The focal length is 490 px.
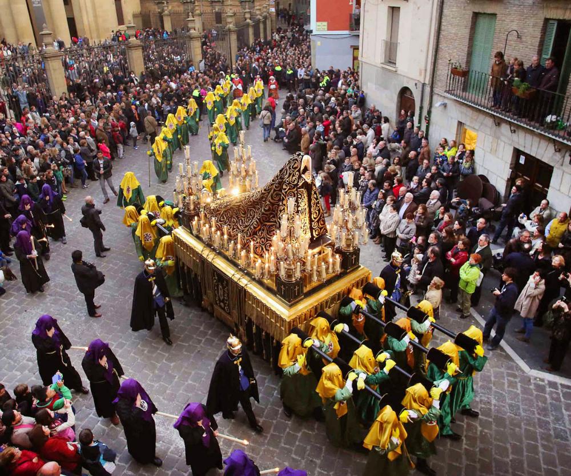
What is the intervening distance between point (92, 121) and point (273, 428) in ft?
46.4

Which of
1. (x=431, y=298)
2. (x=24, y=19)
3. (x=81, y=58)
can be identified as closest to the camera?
(x=431, y=298)

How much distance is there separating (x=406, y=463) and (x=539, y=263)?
197 inches

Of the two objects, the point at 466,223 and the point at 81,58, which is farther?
the point at 81,58

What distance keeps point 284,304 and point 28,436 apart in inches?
144

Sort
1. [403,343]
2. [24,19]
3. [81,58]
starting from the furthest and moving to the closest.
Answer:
[24,19]
[81,58]
[403,343]

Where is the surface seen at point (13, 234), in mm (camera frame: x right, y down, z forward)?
(-6020, -76, 10898)

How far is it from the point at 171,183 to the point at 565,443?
1279 cm

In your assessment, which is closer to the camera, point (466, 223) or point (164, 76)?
point (466, 223)

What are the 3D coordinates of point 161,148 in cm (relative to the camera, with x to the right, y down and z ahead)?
(-389, -282, 1552)

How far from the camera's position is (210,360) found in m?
8.48

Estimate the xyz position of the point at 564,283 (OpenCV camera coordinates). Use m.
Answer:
(4.74, 0.78, 8.37)

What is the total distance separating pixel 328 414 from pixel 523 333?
4512 millimetres

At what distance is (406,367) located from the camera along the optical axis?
23.2ft

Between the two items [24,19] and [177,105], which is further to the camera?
[24,19]

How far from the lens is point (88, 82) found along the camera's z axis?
24406 millimetres

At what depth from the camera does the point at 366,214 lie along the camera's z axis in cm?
1267

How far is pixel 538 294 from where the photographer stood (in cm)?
833

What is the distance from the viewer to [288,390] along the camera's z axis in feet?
23.0

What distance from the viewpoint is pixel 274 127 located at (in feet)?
69.4

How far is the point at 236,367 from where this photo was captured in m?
6.70

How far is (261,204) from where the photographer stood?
26.9 feet

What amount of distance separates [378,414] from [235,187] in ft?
17.4
